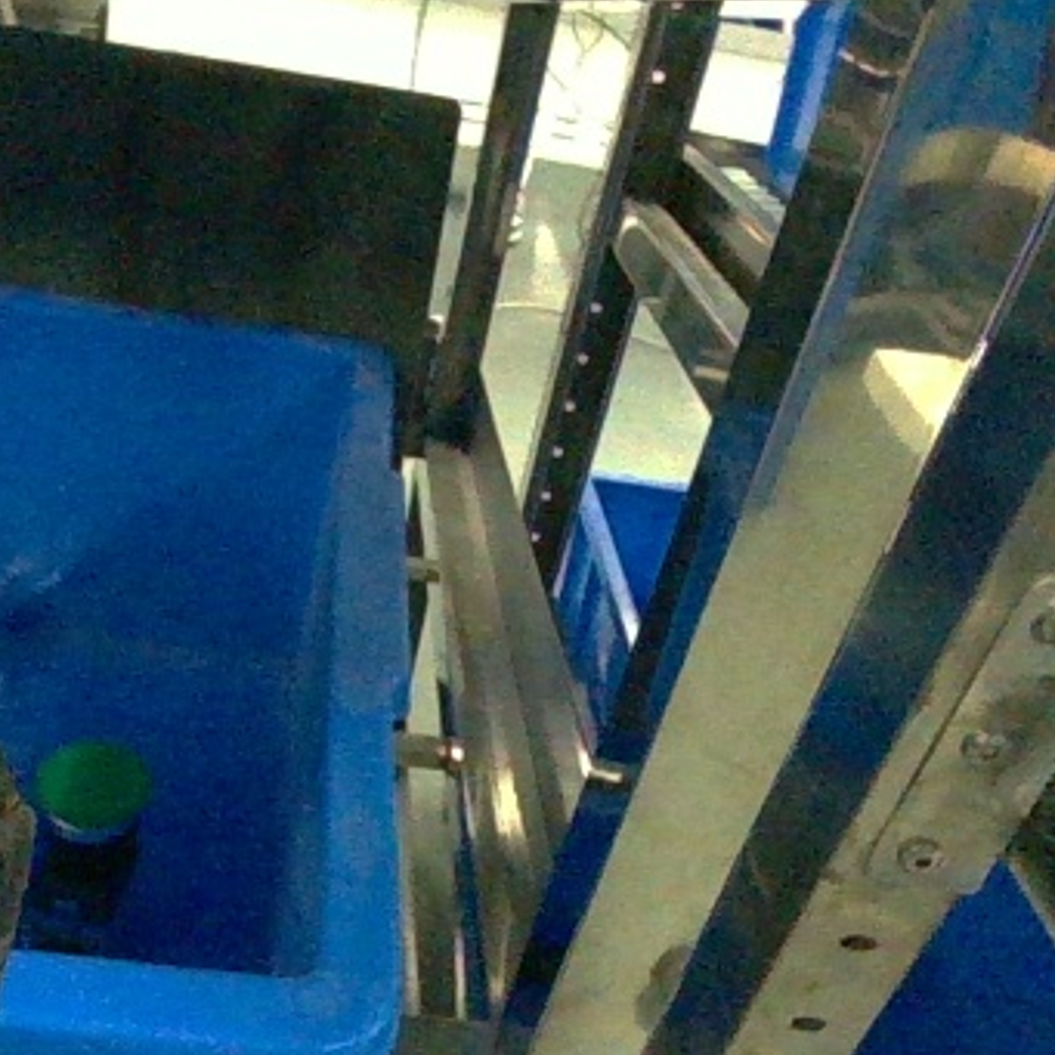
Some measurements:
To fit around the green cap at <97, 784>, the fingers should spread 0.037 m.
